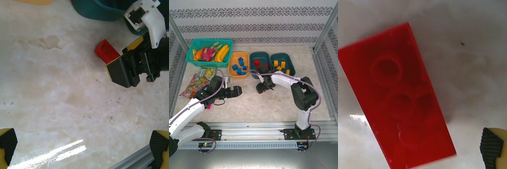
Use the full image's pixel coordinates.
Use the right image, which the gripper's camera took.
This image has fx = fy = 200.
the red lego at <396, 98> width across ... 3.2 centimeters
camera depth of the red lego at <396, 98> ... 8.7 centimeters
